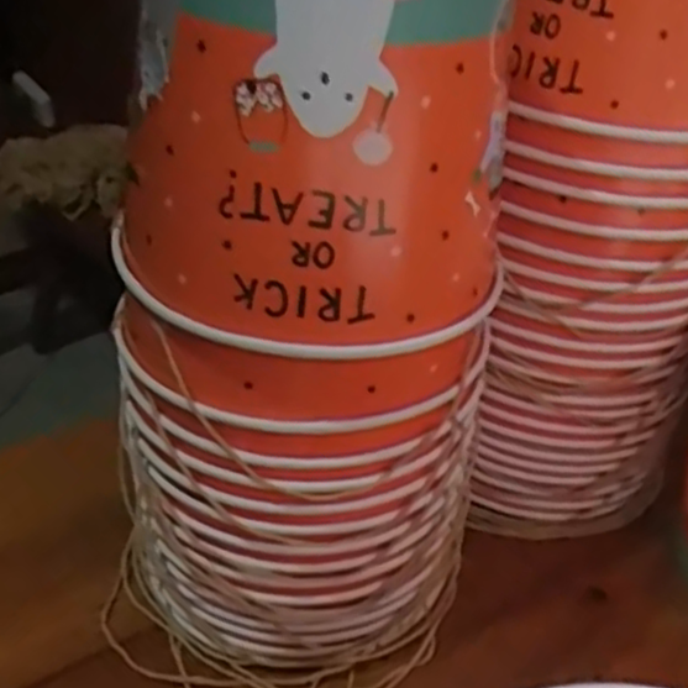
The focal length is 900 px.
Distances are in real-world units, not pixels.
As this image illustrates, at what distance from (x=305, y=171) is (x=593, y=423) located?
24.7 centimetres

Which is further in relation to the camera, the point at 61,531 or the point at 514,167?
the point at 61,531

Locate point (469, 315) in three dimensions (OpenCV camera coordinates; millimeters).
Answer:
(49, -11, 351)

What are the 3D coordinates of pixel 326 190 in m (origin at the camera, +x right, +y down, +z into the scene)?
(-0.006, -0.051, 0.302)

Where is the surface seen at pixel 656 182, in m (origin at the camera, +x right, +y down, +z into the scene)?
(0.144, -0.075, 0.417)

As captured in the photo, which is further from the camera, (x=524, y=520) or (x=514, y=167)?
(x=524, y=520)

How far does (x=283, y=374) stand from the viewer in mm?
339

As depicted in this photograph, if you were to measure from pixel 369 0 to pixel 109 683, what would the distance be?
12.48 inches

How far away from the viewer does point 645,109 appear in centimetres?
39.2

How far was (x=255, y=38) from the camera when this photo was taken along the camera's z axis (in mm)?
283

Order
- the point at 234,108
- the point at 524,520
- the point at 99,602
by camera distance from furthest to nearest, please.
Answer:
the point at 524,520 → the point at 99,602 → the point at 234,108

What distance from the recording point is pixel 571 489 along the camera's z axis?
1.629ft

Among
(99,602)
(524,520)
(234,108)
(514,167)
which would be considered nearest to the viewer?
(234,108)

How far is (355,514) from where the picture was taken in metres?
0.382

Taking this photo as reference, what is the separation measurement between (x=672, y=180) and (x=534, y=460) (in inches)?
6.29

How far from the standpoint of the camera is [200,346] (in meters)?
0.342

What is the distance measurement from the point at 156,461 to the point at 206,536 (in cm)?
4.0

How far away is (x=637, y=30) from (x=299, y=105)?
173 mm

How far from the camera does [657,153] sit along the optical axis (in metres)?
0.414

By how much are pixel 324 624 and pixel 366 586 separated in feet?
0.096

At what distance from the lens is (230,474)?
36.9 cm

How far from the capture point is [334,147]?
0.296 meters

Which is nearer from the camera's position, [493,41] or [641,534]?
[493,41]
